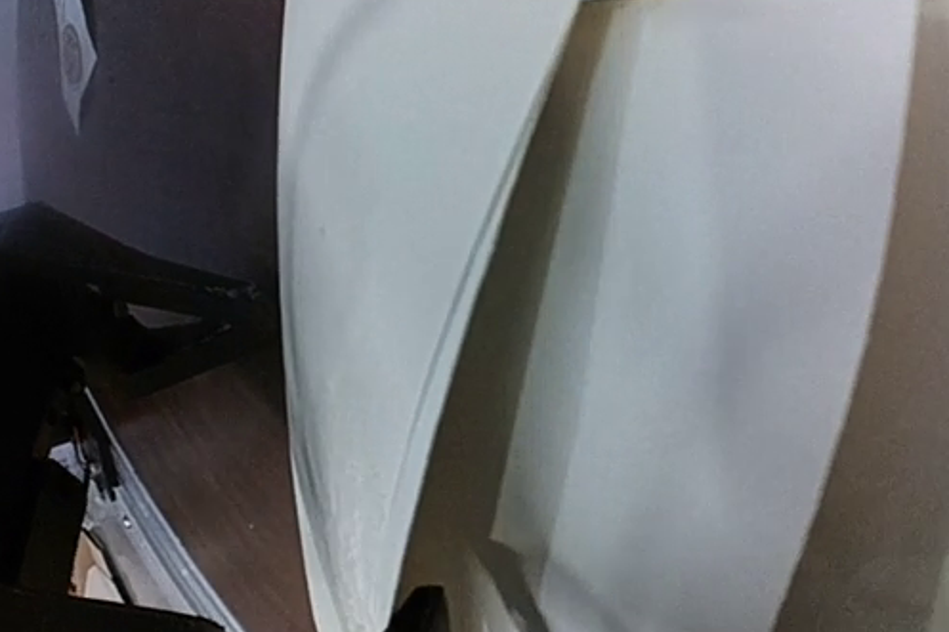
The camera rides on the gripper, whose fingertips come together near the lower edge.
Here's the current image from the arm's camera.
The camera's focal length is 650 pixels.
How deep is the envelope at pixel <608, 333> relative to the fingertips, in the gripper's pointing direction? ~13 millimeters
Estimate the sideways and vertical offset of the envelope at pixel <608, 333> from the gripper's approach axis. 8 millimeters right / 45 millimeters up
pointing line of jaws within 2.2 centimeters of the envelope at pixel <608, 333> nope
